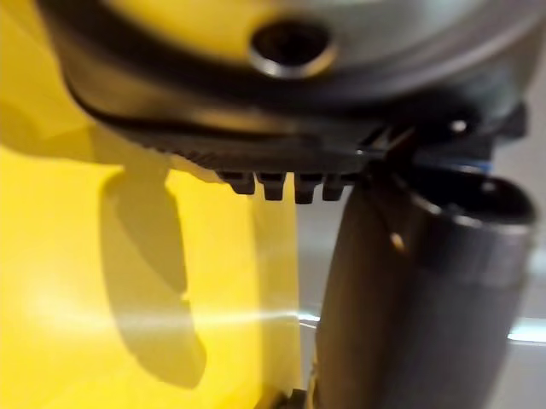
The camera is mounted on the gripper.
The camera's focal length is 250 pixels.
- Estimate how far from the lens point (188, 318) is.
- 5.9 inches.
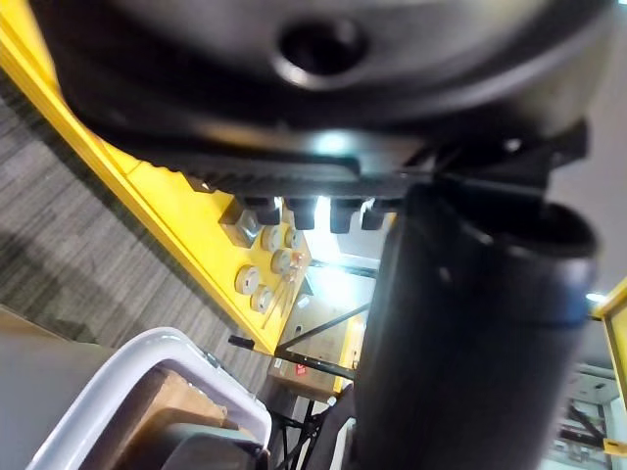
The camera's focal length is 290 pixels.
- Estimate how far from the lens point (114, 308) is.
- 33.9 inches.
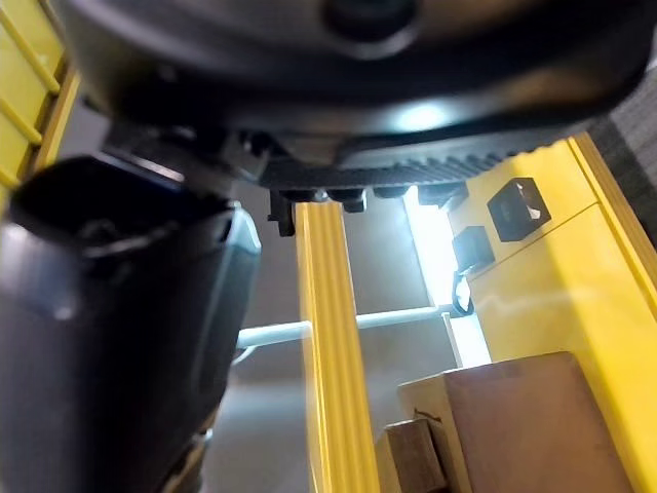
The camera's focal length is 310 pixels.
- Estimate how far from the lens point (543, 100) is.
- 1.8 inches.
